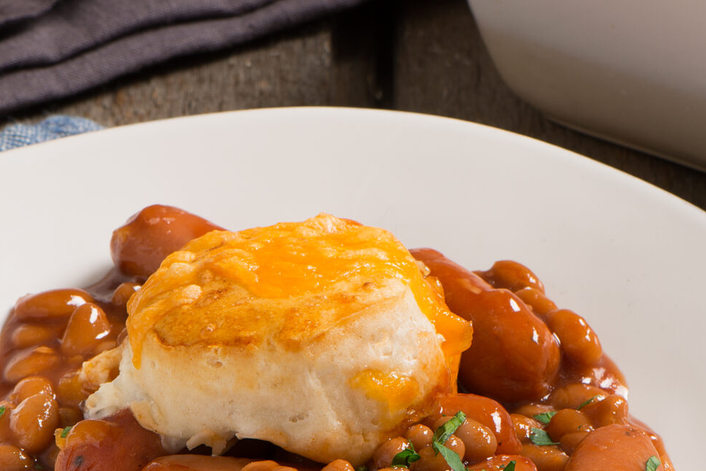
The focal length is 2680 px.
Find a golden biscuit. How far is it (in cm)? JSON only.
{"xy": [286, 343], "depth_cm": 49.3}
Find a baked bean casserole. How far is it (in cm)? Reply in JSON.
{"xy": [310, 456], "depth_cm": 50.4}
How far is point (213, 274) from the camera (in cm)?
51.0
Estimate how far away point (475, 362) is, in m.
0.531
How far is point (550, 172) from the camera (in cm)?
59.0
